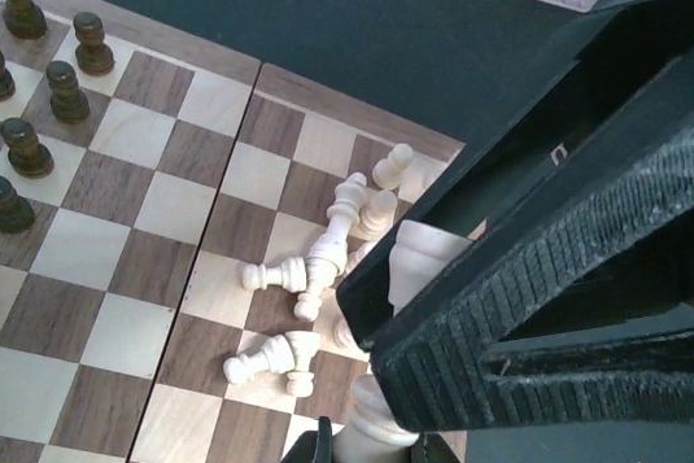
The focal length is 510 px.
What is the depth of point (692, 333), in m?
0.09
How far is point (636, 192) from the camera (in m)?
0.06
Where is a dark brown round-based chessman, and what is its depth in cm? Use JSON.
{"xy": [29, 157], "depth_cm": 20.3}
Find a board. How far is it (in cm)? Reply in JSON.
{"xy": [110, 454], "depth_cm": 19.0}
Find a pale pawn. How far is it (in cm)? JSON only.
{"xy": [389, 169], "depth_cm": 26.1}
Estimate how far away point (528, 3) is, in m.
0.41
